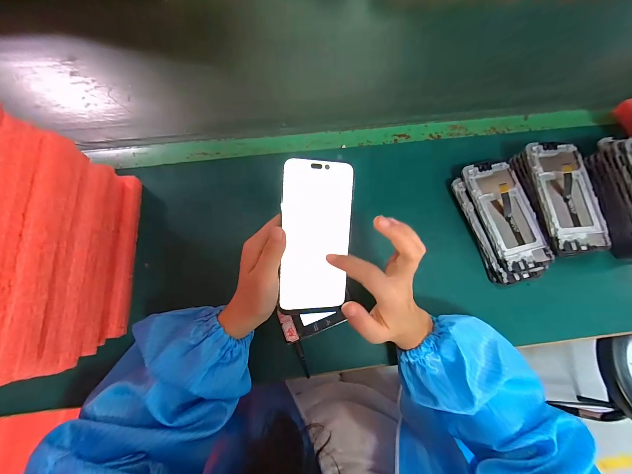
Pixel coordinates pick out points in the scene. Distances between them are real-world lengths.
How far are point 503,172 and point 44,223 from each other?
20.92 inches

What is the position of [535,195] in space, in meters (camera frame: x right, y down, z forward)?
(0.305, -0.058, 0.372)

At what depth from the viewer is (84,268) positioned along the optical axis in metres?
0.268

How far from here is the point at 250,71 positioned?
0.798 meters

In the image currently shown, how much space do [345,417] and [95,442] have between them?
309 millimetres

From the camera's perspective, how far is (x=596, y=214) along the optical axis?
1.164 feet

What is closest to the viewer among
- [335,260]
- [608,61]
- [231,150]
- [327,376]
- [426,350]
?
[335,260]

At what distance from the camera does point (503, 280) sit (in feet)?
1.145

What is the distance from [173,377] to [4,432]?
0.561m

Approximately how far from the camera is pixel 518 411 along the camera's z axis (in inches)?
11.17

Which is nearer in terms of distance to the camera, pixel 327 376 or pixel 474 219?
pixel 474 219

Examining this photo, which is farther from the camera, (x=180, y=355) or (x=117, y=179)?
(x=117, y=179)

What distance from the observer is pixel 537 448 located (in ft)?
0.877

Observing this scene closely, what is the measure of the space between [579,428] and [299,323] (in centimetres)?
30.7

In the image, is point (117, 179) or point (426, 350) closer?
point (426, 350)

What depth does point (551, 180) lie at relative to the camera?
1.214ft

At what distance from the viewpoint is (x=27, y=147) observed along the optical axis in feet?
0.731

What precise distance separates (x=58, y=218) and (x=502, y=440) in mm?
473

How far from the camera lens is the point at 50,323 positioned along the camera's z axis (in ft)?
0.754

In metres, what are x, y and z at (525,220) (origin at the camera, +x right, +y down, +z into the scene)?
(0.292, -0.023, 0.372)

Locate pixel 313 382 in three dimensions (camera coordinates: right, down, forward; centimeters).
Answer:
(-0.6, 27.7, 50.8)

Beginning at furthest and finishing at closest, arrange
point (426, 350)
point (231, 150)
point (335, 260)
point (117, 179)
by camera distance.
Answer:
1. point (231, 150)
2. point (117, 179)
3. point (426, 350)
4. point (335, 260)

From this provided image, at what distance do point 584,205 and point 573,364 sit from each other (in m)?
0.997
